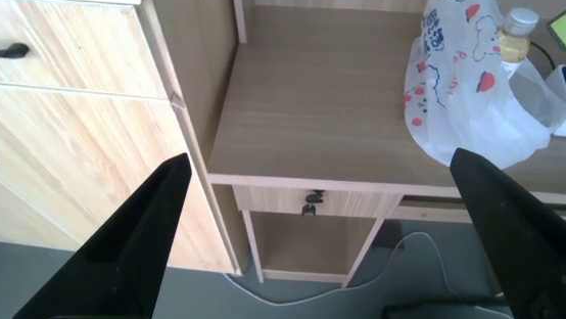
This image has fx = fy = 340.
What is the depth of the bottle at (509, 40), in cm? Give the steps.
Physical size ≈ 4.5 cm
Opposite edges: (498, 36), (528, 47)
Apparent size = sqrt((528 - 498)^2 + (47 - 36)^2) = 32 px
Depth = focal length * physical size / apparent size = 340 * 4.5 / 32 = 47.8 cm
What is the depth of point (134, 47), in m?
0.39
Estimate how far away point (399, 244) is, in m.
1.21
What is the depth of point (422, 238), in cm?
122.5
